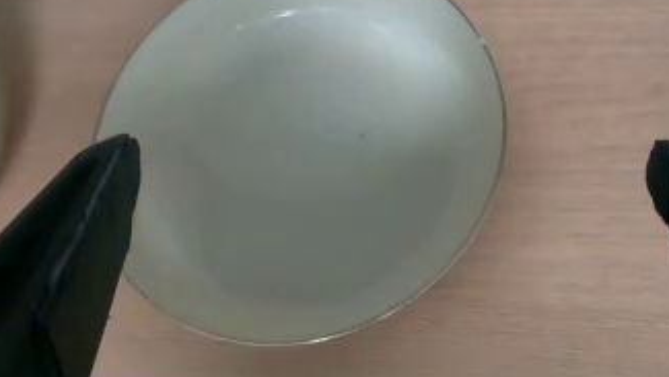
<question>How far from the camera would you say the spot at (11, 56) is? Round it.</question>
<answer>10 inches</answer>
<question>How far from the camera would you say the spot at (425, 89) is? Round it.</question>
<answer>8 inches</answer>
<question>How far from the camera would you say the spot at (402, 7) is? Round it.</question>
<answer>9 inches</answer>
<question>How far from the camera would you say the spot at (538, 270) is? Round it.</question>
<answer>7 inches</answer>
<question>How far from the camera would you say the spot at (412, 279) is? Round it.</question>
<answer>8 inches</answer>
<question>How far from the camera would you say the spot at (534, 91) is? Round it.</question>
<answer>8 inches</answer>
